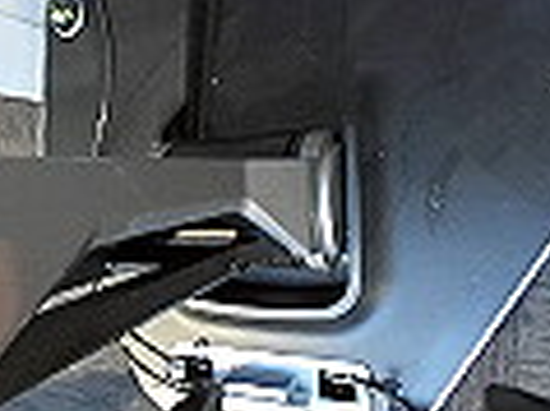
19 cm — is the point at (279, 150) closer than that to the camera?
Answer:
No
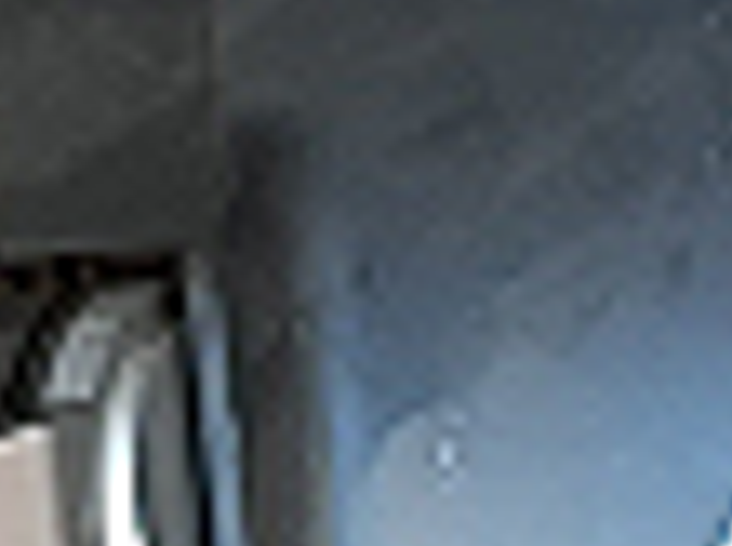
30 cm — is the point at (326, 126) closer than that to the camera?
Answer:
No
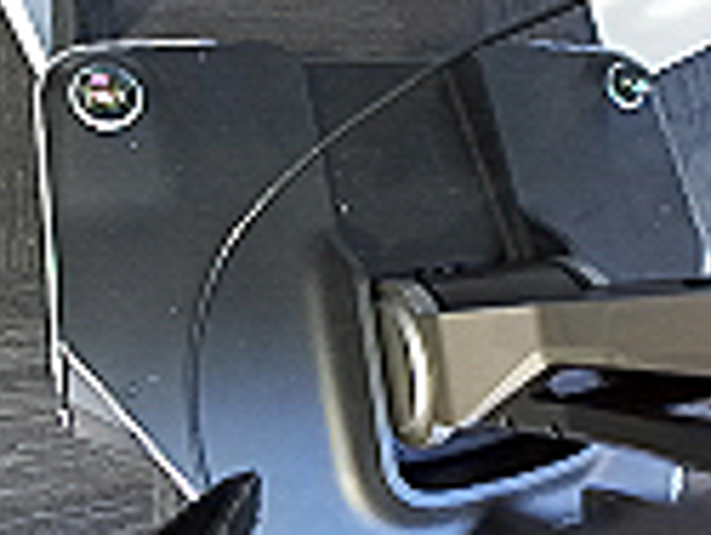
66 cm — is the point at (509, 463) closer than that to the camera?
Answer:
Yes
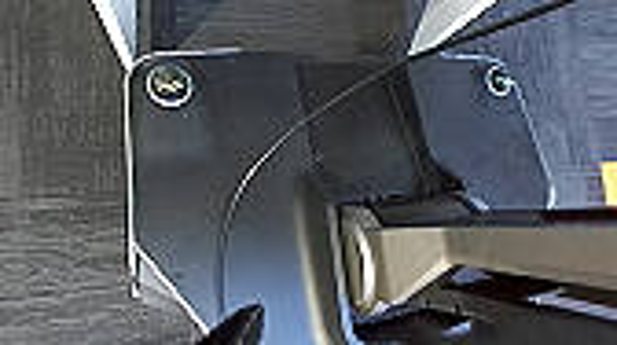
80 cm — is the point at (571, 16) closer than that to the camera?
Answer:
No
